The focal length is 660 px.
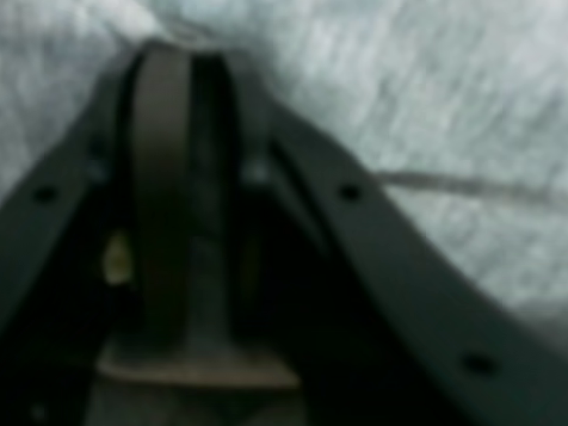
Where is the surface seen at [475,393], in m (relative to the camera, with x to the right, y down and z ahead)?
(0.016, 0.015, 0.060)

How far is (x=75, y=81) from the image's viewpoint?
0.100 m

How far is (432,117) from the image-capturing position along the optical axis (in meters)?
0.107

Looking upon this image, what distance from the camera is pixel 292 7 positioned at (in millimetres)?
102

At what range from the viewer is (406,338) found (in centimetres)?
6.5

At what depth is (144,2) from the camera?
0.331 ft

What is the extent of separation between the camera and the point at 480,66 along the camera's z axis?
0.343ft

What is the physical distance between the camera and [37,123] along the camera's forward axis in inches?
3.97

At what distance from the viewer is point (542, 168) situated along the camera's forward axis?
11.1 centimetres

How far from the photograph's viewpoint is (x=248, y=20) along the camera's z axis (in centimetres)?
10.2
